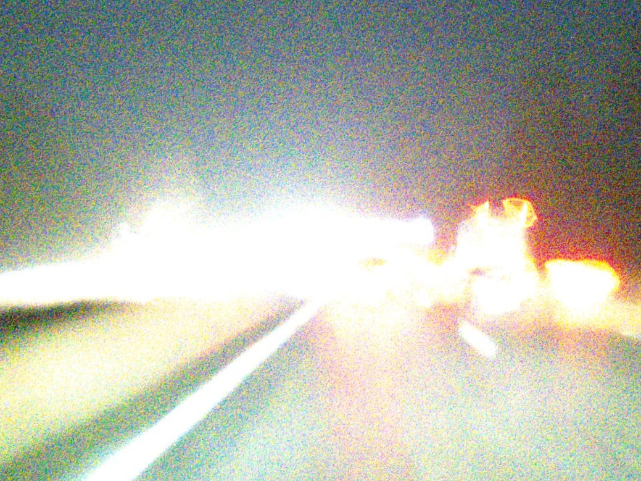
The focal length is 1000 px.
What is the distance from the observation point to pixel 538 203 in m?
56.0

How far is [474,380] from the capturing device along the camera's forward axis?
1232 centimetres

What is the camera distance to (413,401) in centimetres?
1101

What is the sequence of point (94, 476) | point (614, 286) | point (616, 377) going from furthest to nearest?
1. point (614, 286)
2. point (616, 377)
3. point (94, 476)

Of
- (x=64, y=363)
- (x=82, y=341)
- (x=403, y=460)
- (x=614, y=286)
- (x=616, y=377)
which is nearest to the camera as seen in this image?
(x=403, y=460)

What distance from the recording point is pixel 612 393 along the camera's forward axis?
11.5m

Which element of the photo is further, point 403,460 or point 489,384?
point 489,384

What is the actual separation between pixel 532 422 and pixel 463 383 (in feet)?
9.74

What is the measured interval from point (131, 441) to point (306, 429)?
160 centimetres

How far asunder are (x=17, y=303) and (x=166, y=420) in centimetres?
343

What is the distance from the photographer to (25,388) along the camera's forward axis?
8440mm

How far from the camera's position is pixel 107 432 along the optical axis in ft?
28.9

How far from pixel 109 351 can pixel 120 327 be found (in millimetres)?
663

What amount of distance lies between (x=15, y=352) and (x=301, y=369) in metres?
5.93

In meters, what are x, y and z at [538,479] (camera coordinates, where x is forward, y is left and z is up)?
(6.92, -1.54, -1.61)

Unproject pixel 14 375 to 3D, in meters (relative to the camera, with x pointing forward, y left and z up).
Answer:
(8.25, 2.47, -1.04)

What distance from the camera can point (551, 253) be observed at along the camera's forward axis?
55959 mm

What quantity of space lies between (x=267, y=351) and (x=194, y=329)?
50.7 inches

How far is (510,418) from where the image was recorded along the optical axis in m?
9.45

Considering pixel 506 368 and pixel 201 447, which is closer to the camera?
pixel 201 447

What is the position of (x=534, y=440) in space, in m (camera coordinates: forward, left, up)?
(8.35, -1.82, -1.62)

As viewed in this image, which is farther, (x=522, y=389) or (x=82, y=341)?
(x=522, y=389)

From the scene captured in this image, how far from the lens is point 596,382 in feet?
40.7
